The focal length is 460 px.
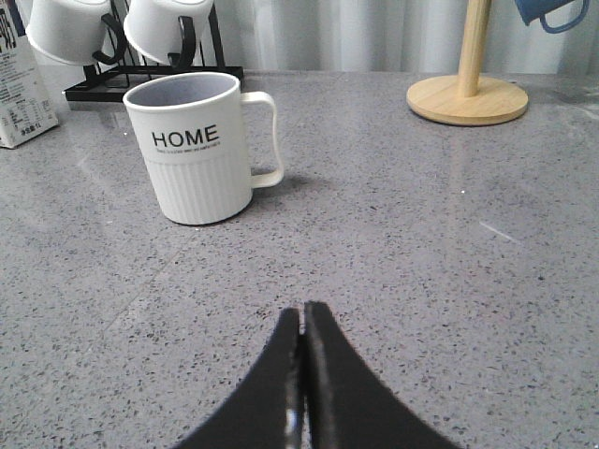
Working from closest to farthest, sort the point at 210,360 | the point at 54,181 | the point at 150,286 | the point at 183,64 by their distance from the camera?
1. the point at 210,360
2. the point at 150,286
3. the point at 54,181
4. the point at 183,64

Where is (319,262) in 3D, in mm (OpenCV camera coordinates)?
(11, 31, 298)

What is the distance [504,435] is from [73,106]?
64.8 centimetres

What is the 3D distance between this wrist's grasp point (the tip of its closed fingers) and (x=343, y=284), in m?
0.16

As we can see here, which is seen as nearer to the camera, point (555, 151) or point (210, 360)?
point (210, 360)

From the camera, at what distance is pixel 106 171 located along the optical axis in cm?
44.3

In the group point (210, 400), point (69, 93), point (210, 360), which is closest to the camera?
point (210, 400)

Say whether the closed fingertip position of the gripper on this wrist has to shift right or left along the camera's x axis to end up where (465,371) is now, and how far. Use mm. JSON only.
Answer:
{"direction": "right", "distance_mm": 76}

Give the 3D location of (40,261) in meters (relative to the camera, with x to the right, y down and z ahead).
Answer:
(-0.184, 0.033, 0.323)

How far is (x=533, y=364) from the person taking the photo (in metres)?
0.22

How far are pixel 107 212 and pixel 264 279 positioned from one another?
6.53 inches

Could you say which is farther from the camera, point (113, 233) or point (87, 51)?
point (87, 51)

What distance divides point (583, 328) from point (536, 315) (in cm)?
2.2

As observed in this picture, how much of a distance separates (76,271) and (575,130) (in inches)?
17.50

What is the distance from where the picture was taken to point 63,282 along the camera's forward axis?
0.989 feet

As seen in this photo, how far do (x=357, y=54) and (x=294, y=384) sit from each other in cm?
66.9

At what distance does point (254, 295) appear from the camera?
0.28 meters

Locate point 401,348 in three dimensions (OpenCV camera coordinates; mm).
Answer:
(50, 68, 233)

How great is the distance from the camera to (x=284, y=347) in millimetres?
92

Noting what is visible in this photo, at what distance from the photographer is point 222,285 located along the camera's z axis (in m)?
0.28

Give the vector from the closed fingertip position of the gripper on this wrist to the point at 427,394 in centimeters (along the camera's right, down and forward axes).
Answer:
(5.6, 5.0, 9.3)

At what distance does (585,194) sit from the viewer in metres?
0.34

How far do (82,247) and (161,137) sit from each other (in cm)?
10.4

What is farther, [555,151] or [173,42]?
[173,42]

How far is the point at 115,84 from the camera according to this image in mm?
679

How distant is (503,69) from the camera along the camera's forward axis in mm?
635

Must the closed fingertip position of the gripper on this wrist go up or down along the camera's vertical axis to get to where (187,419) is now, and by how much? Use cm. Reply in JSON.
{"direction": "down", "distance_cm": 6.1}
